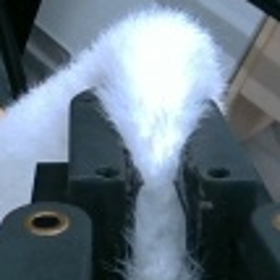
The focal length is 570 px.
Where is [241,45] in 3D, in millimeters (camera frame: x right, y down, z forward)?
(264, -249, 1504)

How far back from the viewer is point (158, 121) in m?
0.101

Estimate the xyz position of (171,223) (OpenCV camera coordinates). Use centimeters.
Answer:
(0.5, 1.3, 9.0)

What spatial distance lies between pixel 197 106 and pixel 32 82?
1.855 meters

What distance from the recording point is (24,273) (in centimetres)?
6.2

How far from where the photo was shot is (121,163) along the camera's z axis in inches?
3.44

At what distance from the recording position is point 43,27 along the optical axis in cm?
192.5

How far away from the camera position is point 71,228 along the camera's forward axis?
70 mm

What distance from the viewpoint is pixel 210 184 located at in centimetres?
8.1

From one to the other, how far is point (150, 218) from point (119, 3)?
1665 millimetres

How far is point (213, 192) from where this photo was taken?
0.266ft

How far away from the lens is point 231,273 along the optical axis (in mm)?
85

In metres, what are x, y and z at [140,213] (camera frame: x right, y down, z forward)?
(0.000, 0.011, 0.091)

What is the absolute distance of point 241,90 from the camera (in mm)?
1574
